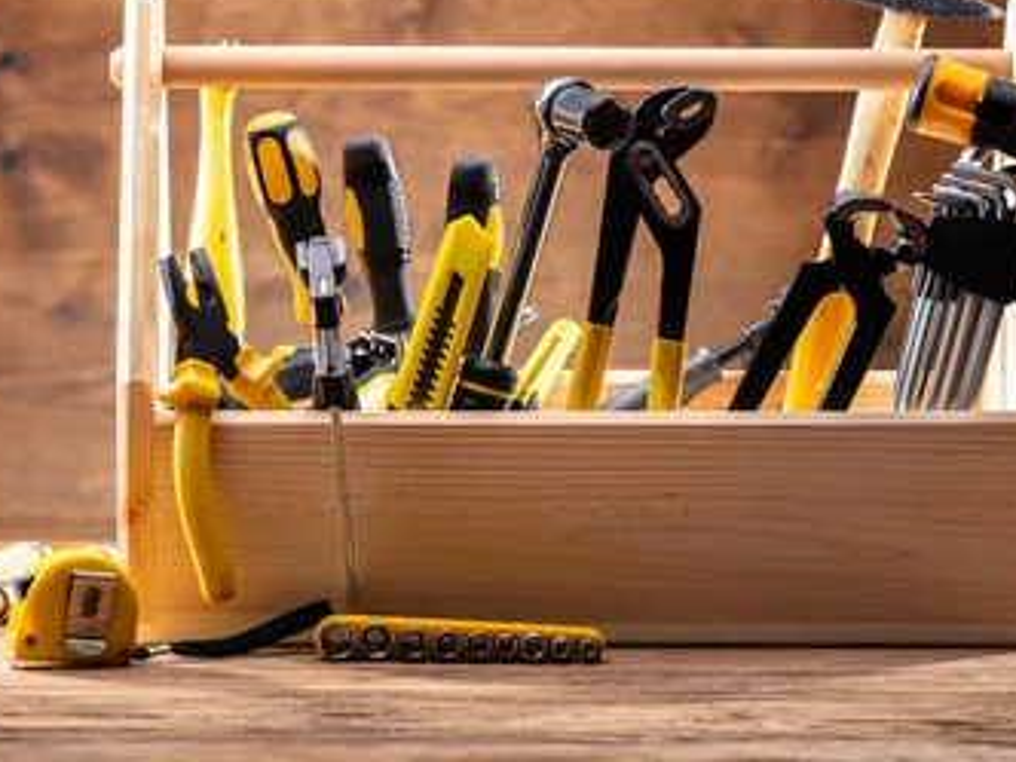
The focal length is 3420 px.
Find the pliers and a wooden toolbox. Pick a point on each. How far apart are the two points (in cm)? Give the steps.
Pliers: at (200, 405), depth ≈ 145.1 cm
Wooden toolbox: at (610, 469), depth ≈ 146.2 cm
Difference in the image plane ≈ 17.7 cm
Depth difference = 146.2 − 145.1 = 1.1 cm
Total distance = √(difference in the image plane² + depth difference²) = √(17.7² + 1.1²) = 17.7 cm
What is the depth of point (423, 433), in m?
1.466
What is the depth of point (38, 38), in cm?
197.4
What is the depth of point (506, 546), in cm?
146.8
